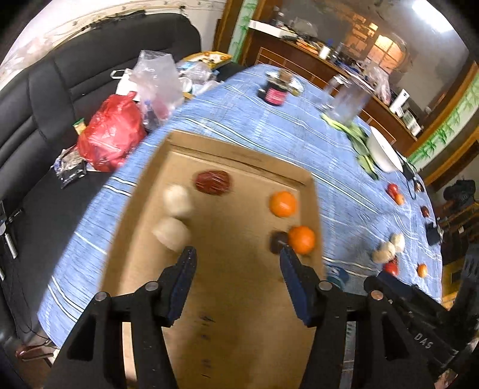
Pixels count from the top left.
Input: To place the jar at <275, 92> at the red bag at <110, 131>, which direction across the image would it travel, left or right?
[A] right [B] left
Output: [B]
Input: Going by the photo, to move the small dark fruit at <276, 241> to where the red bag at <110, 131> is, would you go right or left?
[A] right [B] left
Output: [B]
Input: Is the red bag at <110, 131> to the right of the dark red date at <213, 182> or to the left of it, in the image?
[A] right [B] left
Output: [B]
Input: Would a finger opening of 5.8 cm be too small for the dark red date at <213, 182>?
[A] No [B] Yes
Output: [A]
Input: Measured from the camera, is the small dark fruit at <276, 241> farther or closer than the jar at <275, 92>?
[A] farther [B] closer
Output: [B]
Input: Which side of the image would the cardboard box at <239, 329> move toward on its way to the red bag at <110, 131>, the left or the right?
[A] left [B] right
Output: [A]
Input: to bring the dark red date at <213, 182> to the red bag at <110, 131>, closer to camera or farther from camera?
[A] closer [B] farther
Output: [B]
